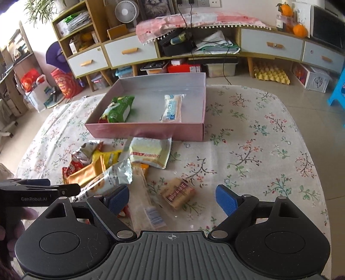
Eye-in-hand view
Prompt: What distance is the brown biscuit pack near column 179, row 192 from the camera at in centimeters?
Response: 21.6cm.

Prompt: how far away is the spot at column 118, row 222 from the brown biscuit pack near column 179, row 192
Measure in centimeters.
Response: 15.8cm.

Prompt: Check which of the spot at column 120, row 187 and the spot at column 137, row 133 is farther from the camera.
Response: The spot at column 137, row 133.

